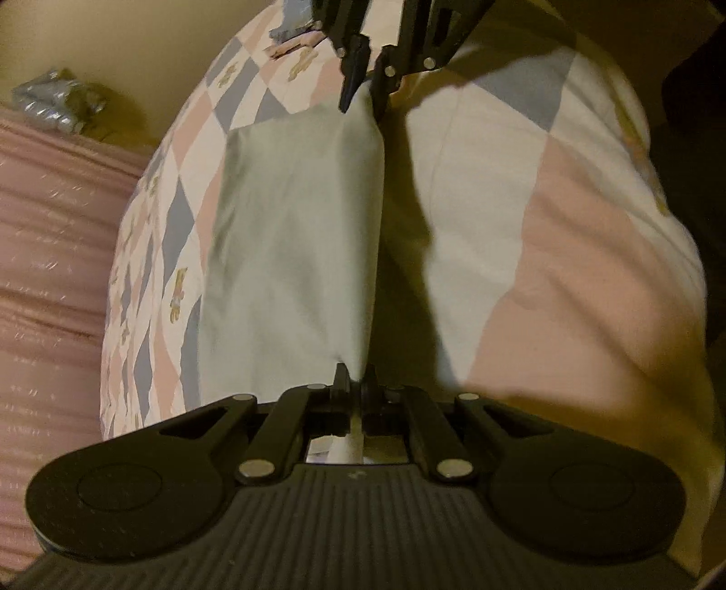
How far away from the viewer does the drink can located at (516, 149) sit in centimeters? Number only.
Drink can not visible.

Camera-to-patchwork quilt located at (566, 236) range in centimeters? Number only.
12.2

